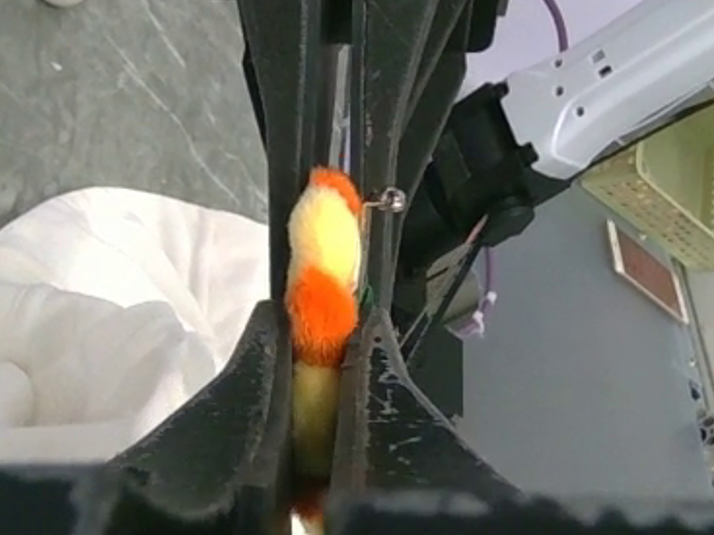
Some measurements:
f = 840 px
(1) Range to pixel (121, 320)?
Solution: Roughly 32.9 centimeters from the viewpoint.
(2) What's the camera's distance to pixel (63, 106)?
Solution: It's roughly 47.0 centimeters from the lens.
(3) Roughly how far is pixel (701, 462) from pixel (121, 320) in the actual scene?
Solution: Approximately 70.2 centimeters.
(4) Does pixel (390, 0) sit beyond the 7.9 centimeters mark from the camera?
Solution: yes
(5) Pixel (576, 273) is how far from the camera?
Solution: It's about 83.9 centimeters away.
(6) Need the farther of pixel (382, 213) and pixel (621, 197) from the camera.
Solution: Pixel (621, 197) is the more distant one.
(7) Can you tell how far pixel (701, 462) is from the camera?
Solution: The camera is 84.9 centimeters from pixel (701, 462).
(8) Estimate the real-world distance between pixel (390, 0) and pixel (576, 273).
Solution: Just about 73.1 centimeters.
